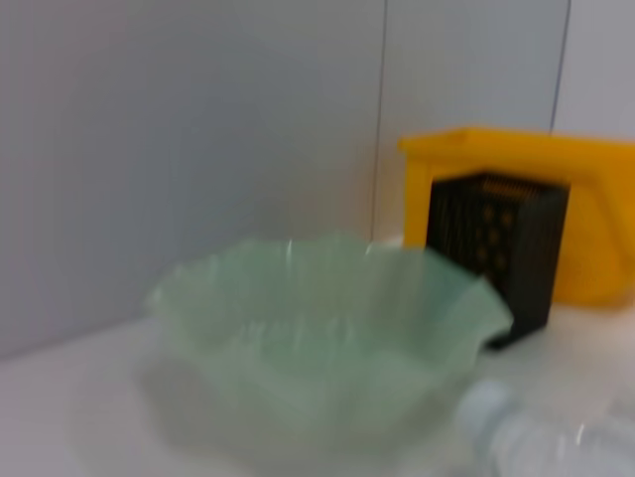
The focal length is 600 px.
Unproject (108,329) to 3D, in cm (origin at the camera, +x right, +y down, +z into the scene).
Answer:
(-15.5, 6.7, 46.6)

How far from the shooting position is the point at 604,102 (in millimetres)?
856

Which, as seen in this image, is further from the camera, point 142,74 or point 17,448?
point 142,74

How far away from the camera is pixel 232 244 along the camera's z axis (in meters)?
0.526

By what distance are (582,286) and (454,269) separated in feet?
0.513

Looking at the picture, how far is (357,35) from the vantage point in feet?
1.884

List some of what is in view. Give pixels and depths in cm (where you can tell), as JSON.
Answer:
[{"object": "plate", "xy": [328, 337]}, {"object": "bin", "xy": [584, 219], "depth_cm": 49.0}, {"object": "pen holder", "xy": [495, 249], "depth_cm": 42.1}]

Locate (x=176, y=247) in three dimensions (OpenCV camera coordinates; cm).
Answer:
(-10.9, 0.5, 48.7)

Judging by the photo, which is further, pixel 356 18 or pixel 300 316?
pixel 356 18

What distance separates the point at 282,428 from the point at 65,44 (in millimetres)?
279

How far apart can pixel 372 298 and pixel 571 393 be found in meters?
0.148

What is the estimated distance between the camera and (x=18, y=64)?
14.89 inches

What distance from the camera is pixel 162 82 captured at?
446 millimetres

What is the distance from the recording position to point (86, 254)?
439 mm

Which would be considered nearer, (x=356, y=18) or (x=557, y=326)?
(x=557, y=326)

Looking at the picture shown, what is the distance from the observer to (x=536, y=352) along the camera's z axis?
17.44 inches

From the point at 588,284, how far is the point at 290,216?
0.866 ft

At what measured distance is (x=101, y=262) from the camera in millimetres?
448
